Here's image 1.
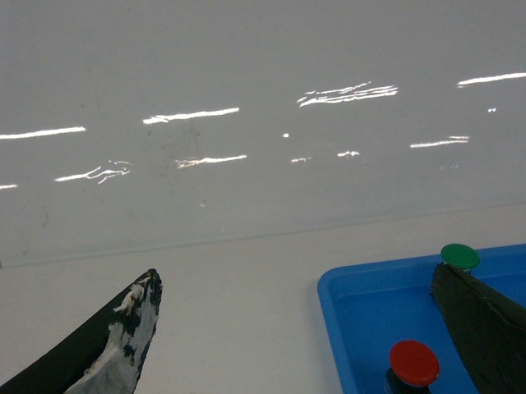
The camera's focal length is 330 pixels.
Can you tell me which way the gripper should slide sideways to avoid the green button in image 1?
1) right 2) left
2
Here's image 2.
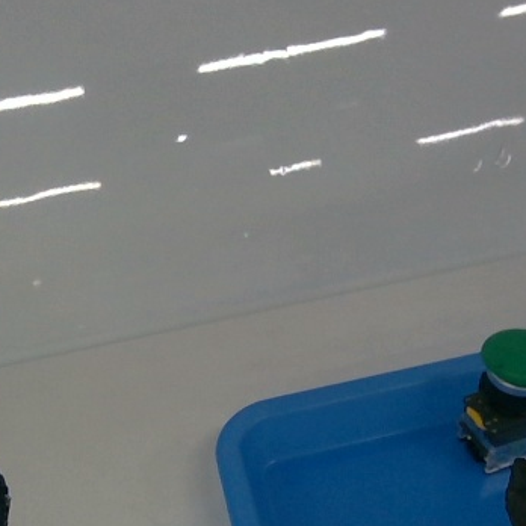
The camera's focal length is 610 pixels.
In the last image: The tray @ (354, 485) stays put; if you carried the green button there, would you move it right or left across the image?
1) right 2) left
2
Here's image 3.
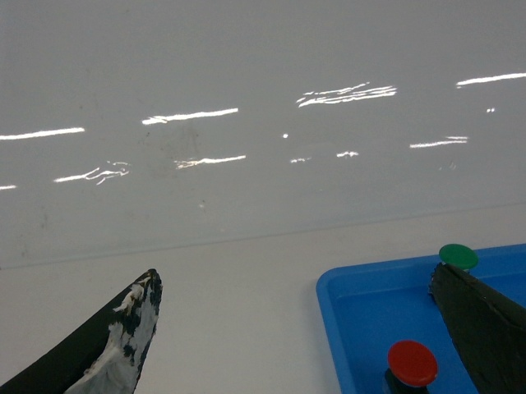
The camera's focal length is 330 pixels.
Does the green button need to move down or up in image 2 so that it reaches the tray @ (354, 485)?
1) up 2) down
2
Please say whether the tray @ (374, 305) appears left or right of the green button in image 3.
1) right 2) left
2
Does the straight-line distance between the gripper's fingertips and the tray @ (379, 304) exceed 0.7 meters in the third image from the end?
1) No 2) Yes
1
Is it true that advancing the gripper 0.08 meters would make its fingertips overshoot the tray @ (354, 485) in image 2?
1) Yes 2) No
2
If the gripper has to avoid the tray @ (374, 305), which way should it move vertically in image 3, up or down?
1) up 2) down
1
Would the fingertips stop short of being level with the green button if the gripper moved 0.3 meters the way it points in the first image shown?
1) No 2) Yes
1
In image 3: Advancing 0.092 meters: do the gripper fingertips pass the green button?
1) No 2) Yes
1
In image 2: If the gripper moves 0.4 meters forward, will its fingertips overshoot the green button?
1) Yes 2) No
1
